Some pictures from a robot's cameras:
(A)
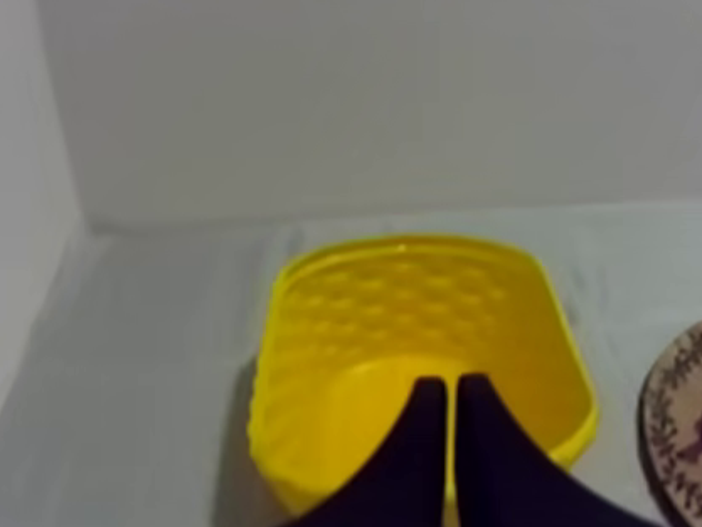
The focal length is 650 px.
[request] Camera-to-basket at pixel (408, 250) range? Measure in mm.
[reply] 489mm.
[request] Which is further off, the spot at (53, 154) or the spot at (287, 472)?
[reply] The spot at (53, 154).
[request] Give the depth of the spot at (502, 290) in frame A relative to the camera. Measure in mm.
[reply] 482mm.
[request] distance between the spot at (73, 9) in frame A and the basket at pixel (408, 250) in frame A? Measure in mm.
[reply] 454mm.
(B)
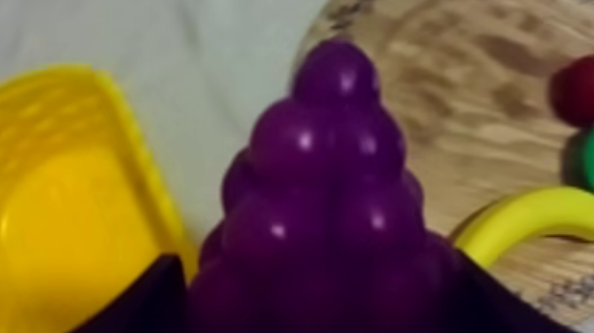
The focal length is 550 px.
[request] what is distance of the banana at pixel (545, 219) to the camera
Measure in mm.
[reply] 347mm.
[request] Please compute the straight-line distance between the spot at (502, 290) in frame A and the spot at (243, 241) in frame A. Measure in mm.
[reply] 334mm.
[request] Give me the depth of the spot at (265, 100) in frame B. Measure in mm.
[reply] 416mm.
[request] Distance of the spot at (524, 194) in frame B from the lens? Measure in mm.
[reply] 355mm.
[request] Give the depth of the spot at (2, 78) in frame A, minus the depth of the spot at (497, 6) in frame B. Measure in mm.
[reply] 136mm.
